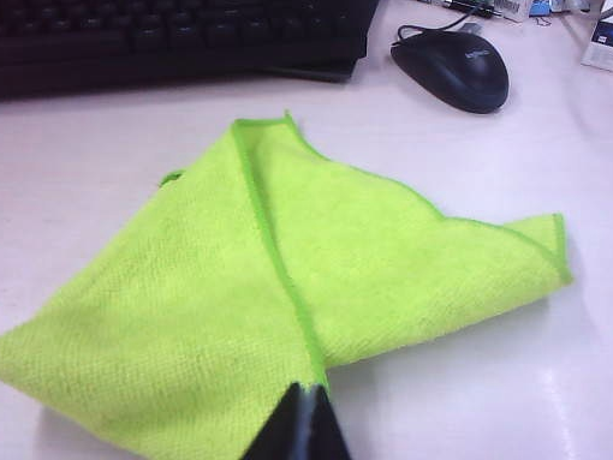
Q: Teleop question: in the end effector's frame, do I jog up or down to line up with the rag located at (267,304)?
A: down
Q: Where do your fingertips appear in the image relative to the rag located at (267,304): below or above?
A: below
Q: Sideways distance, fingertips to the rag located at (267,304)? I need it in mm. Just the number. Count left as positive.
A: 29
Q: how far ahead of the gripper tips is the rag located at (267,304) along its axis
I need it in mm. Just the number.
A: 100
